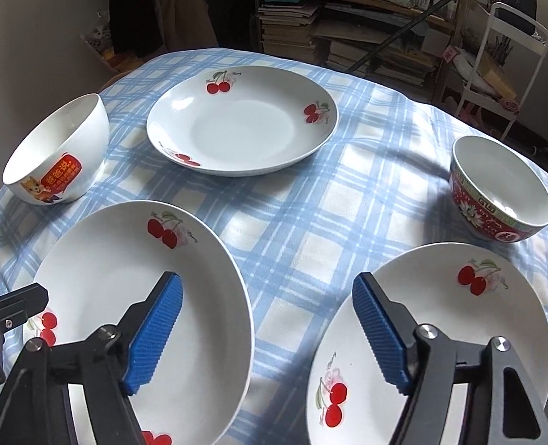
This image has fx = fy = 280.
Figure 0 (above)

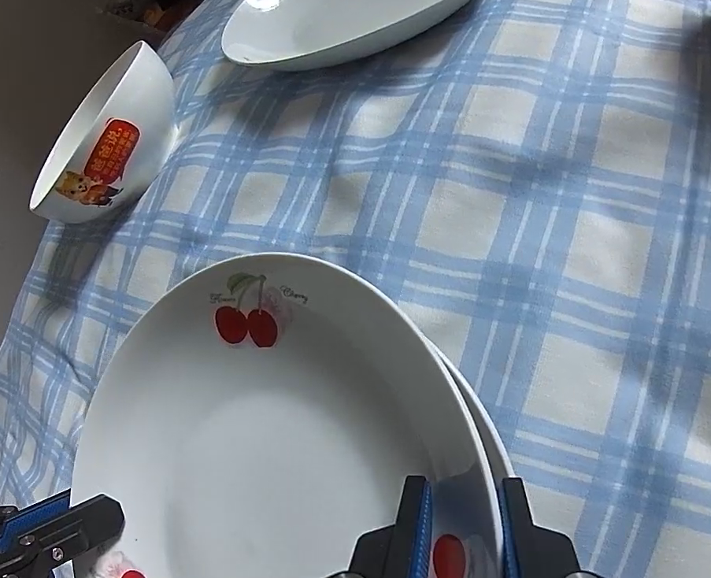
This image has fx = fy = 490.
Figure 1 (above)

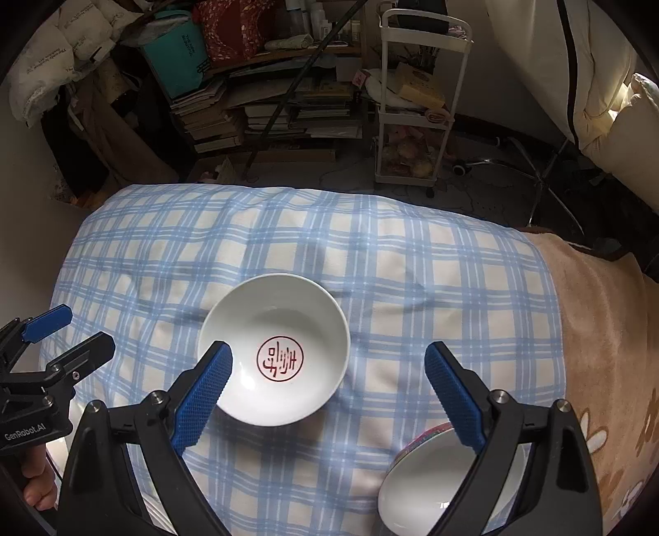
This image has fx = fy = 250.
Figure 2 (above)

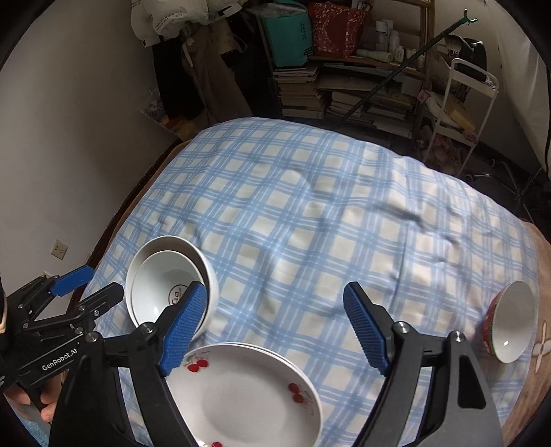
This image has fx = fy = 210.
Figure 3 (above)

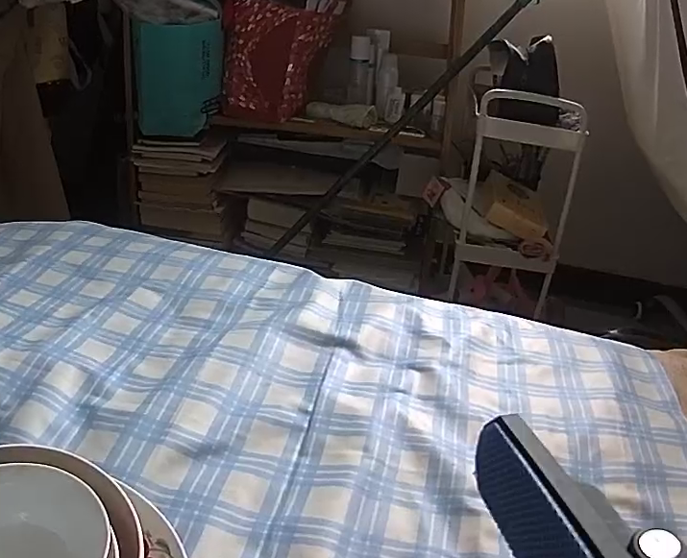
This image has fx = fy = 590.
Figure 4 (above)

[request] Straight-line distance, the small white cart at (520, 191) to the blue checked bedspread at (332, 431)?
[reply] ~80.2 cm.
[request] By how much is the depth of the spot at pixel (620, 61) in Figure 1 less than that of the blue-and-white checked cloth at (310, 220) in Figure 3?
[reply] 11.4 cm.
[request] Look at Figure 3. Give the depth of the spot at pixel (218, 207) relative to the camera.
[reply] ~33.2 cm.
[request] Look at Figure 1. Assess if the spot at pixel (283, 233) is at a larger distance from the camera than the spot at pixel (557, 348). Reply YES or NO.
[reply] YES.
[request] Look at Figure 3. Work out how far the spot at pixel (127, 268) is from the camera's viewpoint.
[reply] ~32.7 cm.
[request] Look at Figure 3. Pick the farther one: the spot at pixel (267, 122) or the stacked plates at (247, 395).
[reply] The spot at pixel (267, 122).
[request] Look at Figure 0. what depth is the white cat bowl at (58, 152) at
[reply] ~16.8 cm.
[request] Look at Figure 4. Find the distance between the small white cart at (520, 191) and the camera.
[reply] ~110.4 cm.
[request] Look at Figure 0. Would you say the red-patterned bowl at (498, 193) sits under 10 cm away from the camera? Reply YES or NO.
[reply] NO.
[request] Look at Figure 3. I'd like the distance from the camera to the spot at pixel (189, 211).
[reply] ~34.2 cm.
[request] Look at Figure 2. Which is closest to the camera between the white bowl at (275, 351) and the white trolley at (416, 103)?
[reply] The white bowl.
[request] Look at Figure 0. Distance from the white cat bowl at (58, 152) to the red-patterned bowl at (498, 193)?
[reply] ~39.9 cm.
